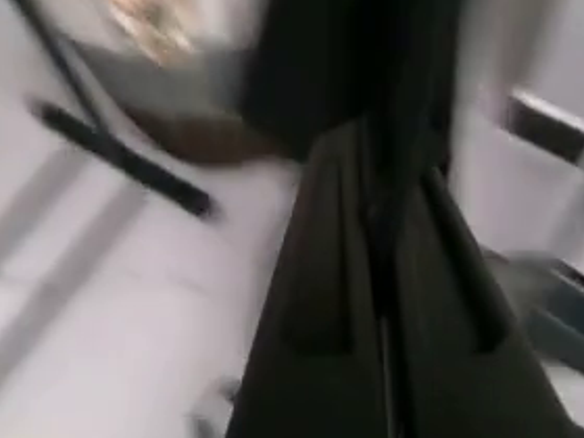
Query: How far into the scene is the surface at (489, 132), counting from the camera, in centimeters? Reply in plain English.
Result: From the viewpoint of this photo, the surface at (489, 132) is 113.9 cm away.
Query: Find the real distance, not the image one, between the surface at (92, 234) and the surface at (203, 180). (in centimeters) Reply in plain English.
Result: A string stretched from the surface at (92, 234) to the surface at (203, 180) would measure 20.0 cm.
Query: Say whether the surface at (203, 180) sits closer to the lens than the surface at (570, 347) does. (yes/no)
Result: No.
Query: camera to the surface at (26, 313) distance pls
(in centimeters) Reply in plain English.
Result: The surface at (26, 313) sits 107.5 cm from the camera.
